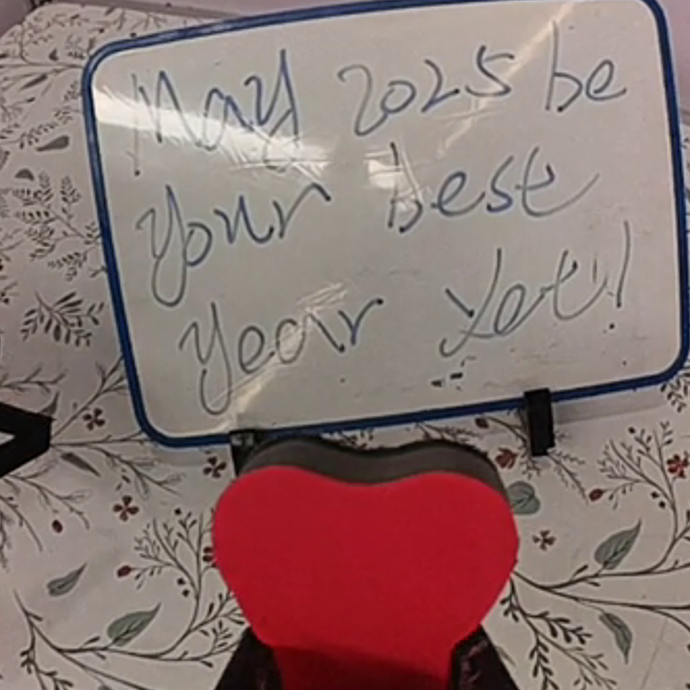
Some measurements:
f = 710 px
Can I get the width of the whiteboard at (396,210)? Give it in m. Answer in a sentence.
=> The width of the whiteboard at (396,210) is 0.208 m.
